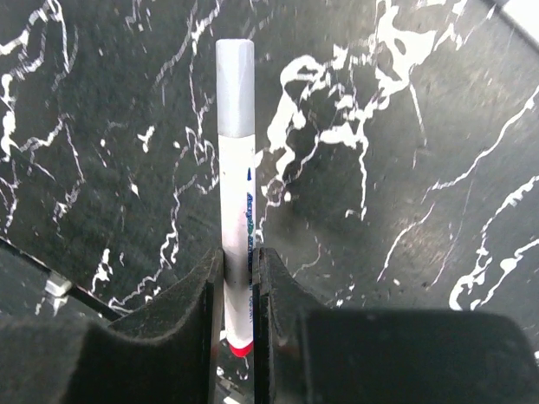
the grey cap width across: 0.5in
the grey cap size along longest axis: 1.2in
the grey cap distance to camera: 4.5in
